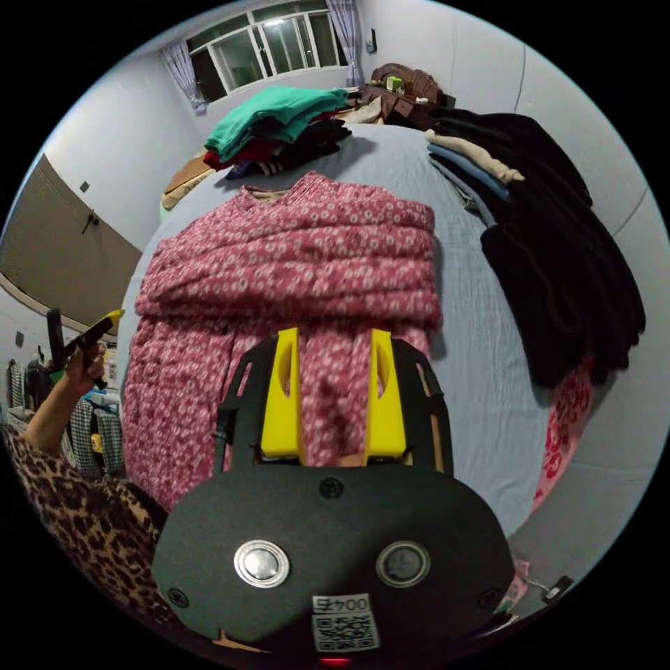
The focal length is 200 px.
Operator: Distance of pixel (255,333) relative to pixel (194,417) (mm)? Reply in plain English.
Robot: The distance is about 140 millimeters.
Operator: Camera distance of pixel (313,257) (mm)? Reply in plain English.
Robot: It's 189 millimeters away.
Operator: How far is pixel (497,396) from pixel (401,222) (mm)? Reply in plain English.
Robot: Just about 245 millimeters.
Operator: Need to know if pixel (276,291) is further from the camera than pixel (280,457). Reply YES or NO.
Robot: YES
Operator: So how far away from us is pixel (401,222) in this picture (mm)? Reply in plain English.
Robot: Looks like 193 millimeters.
